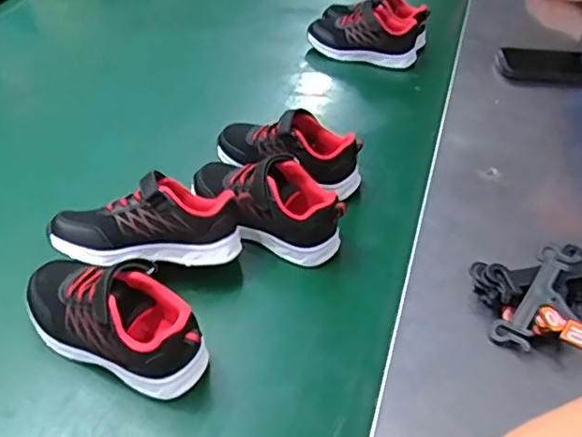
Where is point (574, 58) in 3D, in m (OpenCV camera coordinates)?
(0.420, -0.237, 0.894)

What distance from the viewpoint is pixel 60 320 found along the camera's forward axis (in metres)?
0.48

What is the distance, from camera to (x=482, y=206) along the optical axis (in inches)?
24.81

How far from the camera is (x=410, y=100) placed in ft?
2.83

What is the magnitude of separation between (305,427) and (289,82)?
23.79 inches

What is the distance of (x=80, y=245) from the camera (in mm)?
519

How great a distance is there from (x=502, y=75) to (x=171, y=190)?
0.57m

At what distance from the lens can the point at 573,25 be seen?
1.19m

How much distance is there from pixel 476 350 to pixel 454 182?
8.65 inches

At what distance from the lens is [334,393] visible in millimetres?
483

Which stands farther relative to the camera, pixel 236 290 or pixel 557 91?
pixel 557 91

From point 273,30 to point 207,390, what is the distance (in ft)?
2.37

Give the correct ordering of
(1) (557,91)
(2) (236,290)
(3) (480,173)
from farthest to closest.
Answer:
(1) (557,91) → (3) (480,173) → (2) (236,290)

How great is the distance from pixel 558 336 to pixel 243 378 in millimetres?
254

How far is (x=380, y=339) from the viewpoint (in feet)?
1.72

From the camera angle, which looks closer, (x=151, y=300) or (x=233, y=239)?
(x=151, y=300)

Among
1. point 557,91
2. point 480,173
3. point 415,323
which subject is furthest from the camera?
point 557,91

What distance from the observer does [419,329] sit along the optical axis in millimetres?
506

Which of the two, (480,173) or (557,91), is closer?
(480,173)

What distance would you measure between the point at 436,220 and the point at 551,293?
139 millimetres

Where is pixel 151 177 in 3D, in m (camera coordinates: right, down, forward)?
(-0.124, -0.036, 0.528)

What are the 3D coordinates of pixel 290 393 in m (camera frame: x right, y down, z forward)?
(-0.001, 0.141, 0.482)

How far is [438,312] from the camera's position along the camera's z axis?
521mm
